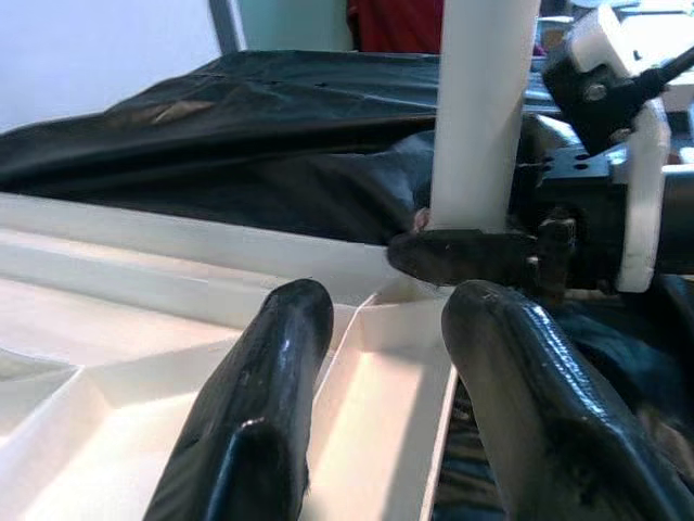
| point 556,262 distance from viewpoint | 17.3 cm. |
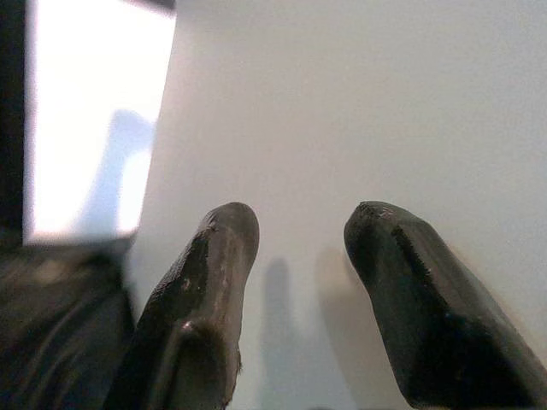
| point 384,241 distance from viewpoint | 7.9 cm. |
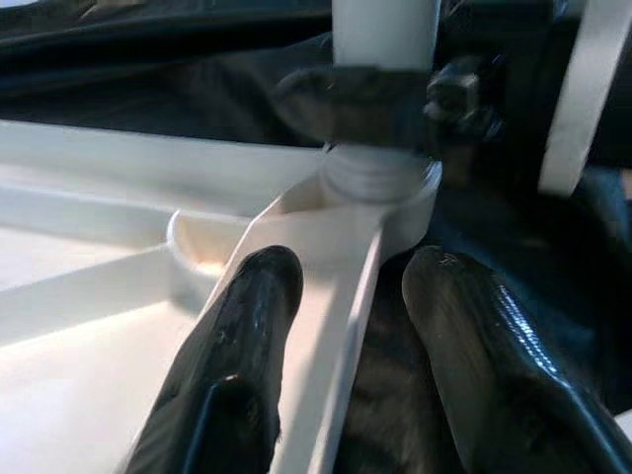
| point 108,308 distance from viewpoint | 17.5 cm. |
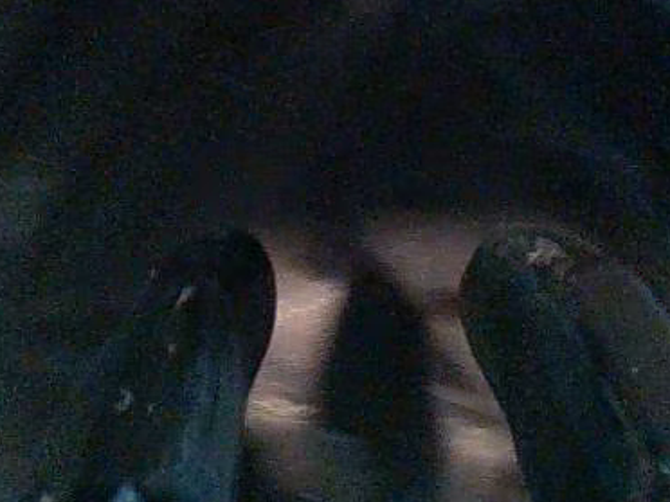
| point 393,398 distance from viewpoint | 11.8 cm. |
